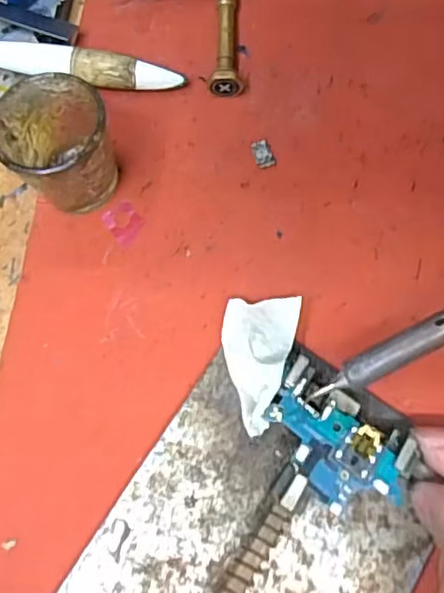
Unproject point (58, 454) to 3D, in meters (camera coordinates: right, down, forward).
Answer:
(-0.053, 0.048, 0.205)

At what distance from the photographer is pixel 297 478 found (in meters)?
0.183

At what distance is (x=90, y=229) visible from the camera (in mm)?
220

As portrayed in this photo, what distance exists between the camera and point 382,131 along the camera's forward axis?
22.6 cm

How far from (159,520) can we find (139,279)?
0.243 ft

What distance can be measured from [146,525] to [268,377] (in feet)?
0.185

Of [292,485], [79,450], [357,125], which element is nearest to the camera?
[292,485]

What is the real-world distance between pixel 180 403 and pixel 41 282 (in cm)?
6.5

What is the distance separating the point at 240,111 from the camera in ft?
0.755

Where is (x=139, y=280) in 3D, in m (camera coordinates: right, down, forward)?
(-0.030, -0.007, 0.216)

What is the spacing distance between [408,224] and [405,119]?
44 mm

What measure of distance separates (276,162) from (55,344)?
10.4cm

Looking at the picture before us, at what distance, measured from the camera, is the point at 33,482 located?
0.203 metres

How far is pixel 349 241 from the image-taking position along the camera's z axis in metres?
0.217

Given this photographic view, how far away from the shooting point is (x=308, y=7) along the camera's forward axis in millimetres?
238

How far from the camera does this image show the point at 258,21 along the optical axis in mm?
240

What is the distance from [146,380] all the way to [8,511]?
0.183 feet

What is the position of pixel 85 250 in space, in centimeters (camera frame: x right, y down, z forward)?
(-5.0, -1.8, 21.8)

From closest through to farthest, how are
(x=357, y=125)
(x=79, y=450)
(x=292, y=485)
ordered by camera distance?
1. (x=292, y=485)
2. (x=79, y=450)
3. (x=357, y=125)

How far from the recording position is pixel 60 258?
218 millimetres

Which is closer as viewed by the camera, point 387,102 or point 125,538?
point 125,538
